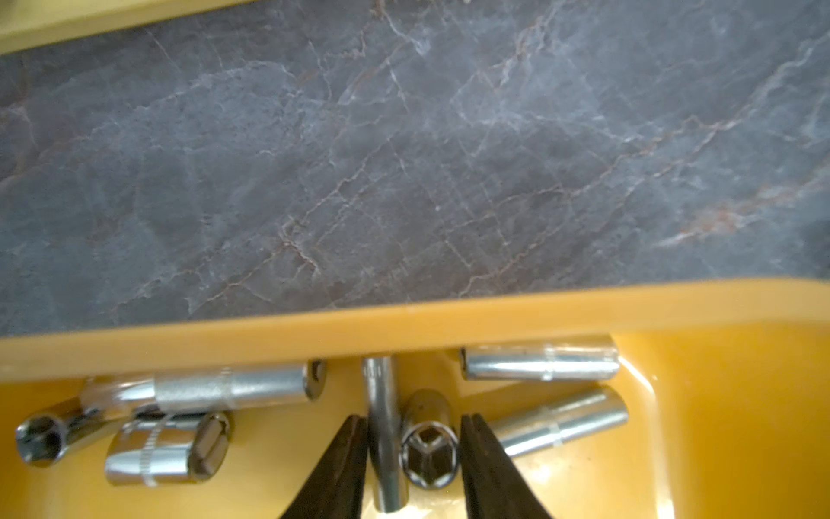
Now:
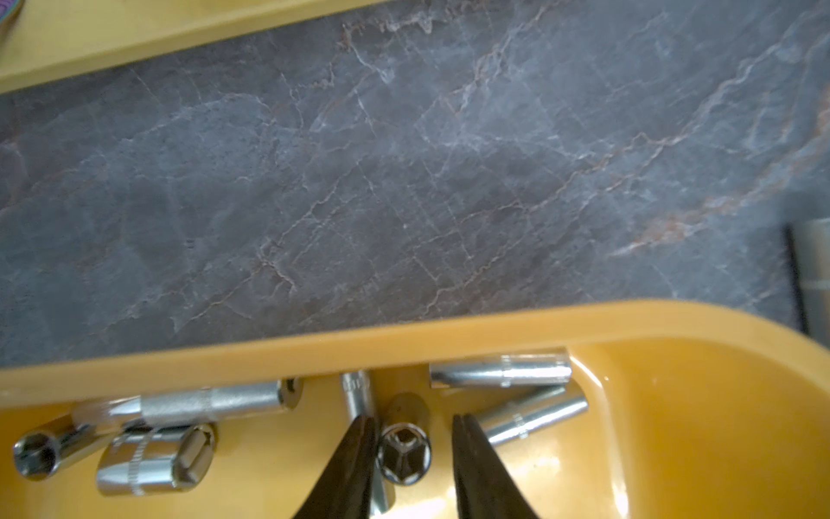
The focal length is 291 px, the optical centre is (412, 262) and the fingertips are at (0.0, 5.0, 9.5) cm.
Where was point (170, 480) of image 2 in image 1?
[184, 471]
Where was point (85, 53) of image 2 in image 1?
[98, 9]
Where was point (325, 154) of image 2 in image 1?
[354, 129]
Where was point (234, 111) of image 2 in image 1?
[258, 80]
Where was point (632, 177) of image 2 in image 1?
[681, 163]
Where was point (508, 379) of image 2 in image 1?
[550, 372]
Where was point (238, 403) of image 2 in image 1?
[259, 391]
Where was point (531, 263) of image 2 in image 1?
[571, 251]
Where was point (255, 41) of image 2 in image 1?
[281, 6]
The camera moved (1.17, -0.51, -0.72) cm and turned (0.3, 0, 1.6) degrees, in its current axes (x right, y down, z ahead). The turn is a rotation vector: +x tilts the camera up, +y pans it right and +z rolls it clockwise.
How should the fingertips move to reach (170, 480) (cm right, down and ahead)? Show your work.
Same point in image 1: (184, 471)
Lens distortion: small
With the camera's turn undone = (184, 471) rotated by (-0.3, 0, -1.6) degrees = (189, 480)
Parallax in x = 189 − 170 = 19 px
Pixels from centre = 189 − 412 = -223 px
Depth = (focal length × move right − pixels from centre × move ahead) ÷ parallax = (291 × 1.17 − (-223) × (-0.72)) ÷ 19 = (340.47 − 160.56) ÷ 19 = 179.91 ÷ 19 = 9.5 cm
Right of the camera ≈ -8.0 cm
Down from the camera ≈ 6.7 cm
Offset = (right, down, depth) − fingertips = (-8.0, 6.7, 9.5) − (0.0, 5.0, 9.5) = (-8.0, 1.7, 0.0) cm
Is that point where the fingertips would close? no
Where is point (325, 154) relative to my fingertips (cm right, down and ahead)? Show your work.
Same point in image 1: (354, 129)
Lens distortion: small
With the camera's turn undone = (354, 129) rotated by (-0.3, 0, -1.6) degrees = (350, 133)
Parallax in x = 350 − 325 = 25 px
Pixels from centre = 350 − 412 = -62 px
Depth = (focal length × move right − pixels from centre × move ahead) ÷ parallax = (291 × 1.17 − (-62) × (-0.72)) ÷ 25 = (340.47 − 44.64) ÷ 25 = 295.83 ÷ 25 = 11.8 cm
Right of the camera ≈ -3.5 cm
Down from the camera ≈ -4.1 cm
Offset = (right, down, depth) − fingertips = (-3.5, -4.1, 11.8) − (0.0, 5.0, 9.5) = (-3.5, -9.1, 2.3) cm
Is that point where the fingertips would close? no
